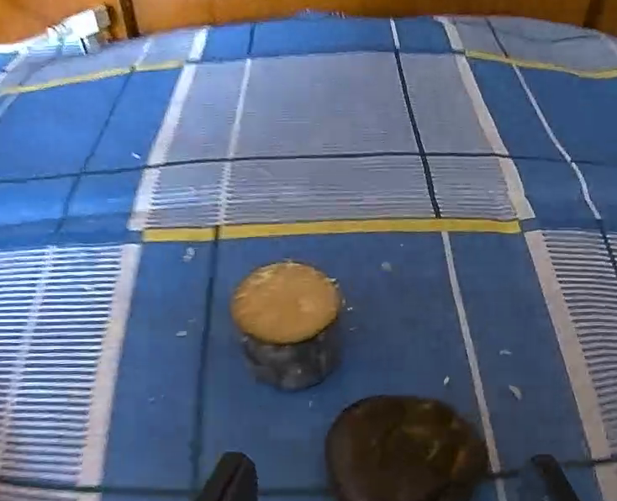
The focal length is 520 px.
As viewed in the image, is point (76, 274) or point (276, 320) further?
point (76, 274)

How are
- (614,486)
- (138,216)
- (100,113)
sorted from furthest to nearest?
1. (100,113)
2. (138,216)
3. (614,486)

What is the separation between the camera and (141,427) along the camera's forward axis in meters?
0.16

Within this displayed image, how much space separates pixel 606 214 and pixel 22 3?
1.477ft

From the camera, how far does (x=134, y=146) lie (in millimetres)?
263

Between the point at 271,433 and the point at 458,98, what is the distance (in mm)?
215

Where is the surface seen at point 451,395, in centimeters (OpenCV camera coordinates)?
(4.8, 4.8, 16.4)

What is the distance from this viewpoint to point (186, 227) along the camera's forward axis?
22.1cm

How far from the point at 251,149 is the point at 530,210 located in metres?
0.14

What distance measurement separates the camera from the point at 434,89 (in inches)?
11.30

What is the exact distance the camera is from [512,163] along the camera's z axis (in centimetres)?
24.3

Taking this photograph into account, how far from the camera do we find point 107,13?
360 millimetres

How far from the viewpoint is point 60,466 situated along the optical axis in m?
0.15

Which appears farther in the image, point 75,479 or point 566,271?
point 566,271

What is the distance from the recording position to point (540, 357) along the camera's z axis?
0.17 m

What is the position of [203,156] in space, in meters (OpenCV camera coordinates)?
(-0.053, -0.047, 0.253)

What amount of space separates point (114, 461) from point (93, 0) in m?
0.36

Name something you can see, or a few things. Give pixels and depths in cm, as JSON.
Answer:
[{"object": "dark brown rounded fruit", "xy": [406, 463], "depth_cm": 12.8}, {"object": "blue checked cloth", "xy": [356, 142], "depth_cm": 25.5}]
